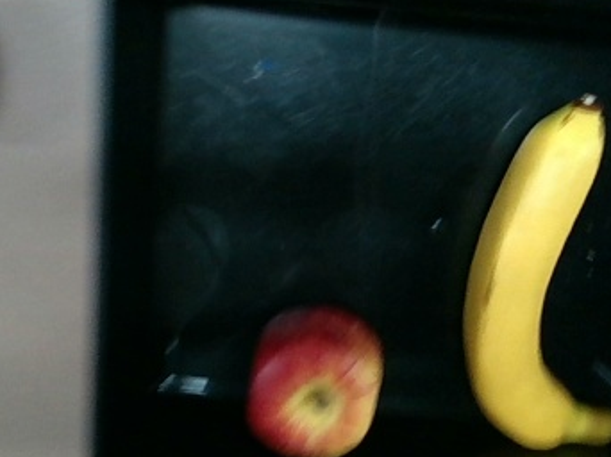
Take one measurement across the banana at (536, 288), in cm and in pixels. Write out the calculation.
True size ≈ 17.2 cm
Endpoints: (529, 132), (545, 449)
Size in pixels = sqrt((545 - 529)^2 + (449 - 132)^2) = 317 px
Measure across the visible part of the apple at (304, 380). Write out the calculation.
True size ≈ 6.1 cm
Endpoints: (253, 370), (377, 395)
Size in pixels = sqrt((377 - 253)^2 + (395 - 370)^2) = 126 px
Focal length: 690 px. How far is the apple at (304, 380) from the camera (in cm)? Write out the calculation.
Distance = focal length * true size / size in pixels = 690 * 6.1 / 126 = 33.4 cm
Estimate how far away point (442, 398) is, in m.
0.397
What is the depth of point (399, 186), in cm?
36.3
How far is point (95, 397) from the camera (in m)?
0.294
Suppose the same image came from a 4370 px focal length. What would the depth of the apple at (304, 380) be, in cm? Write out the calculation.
Distance = focal length * true size / size in pixels = 4370 * 6.1 / 126 = 211.6 cm
